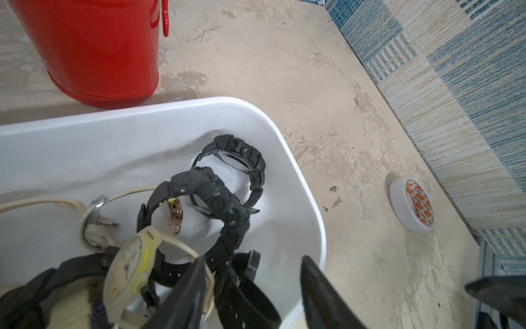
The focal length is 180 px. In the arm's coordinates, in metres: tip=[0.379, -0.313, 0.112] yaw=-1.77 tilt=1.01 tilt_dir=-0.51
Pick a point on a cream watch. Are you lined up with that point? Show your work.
Cream watch: pixel (128, 267)
Where the gripper would land if it went straight down: (211, 262)
Error right in the picture: about -0.058 m
Error up in the picture: about -0.001 m
Picture right, in the arm's axes = (cos(yaw), sin(yaw)) = (cos(-1.77), sin(-1.77)) = (-0.198, -0.980)
Picture up, in the arm's axes = (-sin(yaw), cos(yaw)) = (0.980, -0.198)
Move = error right * picture right + error up * picture up = -0.058 * (-0.198, -0.980) + (-0.001) * (0.980, -0.198) = (0.011, 0.057) m
Target = tip + move = (0.379, -0.313) + (0.011, 0.057) = (0.390, -0.256) m
Distance to move = sqrt(0.011^2 + 0.057^2) = 0.058 m
Lined up (within 0.02 m)? 0.058 >= 0.02, so no
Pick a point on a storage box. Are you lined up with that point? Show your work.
Storage box: pixel (113, 137)
Where the gripper would land if it went straight down: (211, 262)
Error right in the picture: about -0.087 m
Error up in the picture: about 0.072 m
Picture right, in the arm's axes = (cos(yaw), sin(yaw)) = (cos(-1.77), sin(-1.77)) = (-0.198, -0.980)
Picture up, in the arm's axes = (-sin(yaw), cos(yaw)) = (0.980, -0.198)
Move = error right * picture right + error up * picture up = -0.087 * (-0.198, -0.980) + 0.072 * (0.980, -0.198) = (0.088, 0.071) m
Target = tip + move = (0.379, -0.313) + (0.088, 0.071) = (0.467, -0.242) m
Distance to move = sqrt(0.088^2 + 0.071^2) = 0.113 m
Lined up (within 0.02 m)? 0.113 >= 0.02, so no
